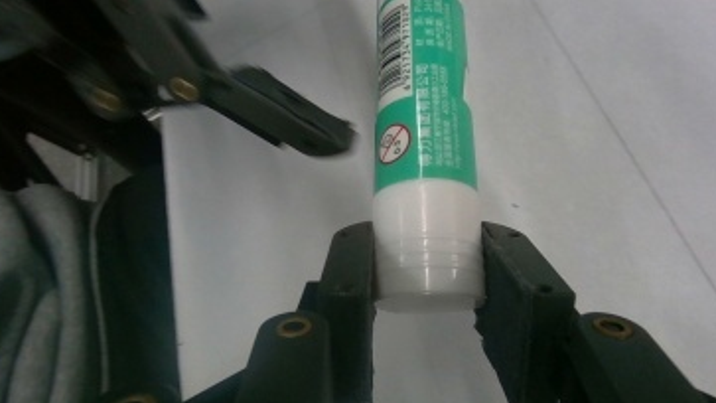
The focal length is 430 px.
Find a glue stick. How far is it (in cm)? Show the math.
Pixel: (427, 222)
Edges: (376, 157), (472, 152)
Span in pixels = sqrt((472 - 376)^2 + (157 - 152)^2) = 96 px
Physical span: about 2.0 cm
Depth = focal length * physical span / span in pixels = 430 * 2.0 / 96 = 9.0 cm
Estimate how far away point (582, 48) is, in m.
0.169
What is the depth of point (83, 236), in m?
0.284
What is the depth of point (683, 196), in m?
0.140
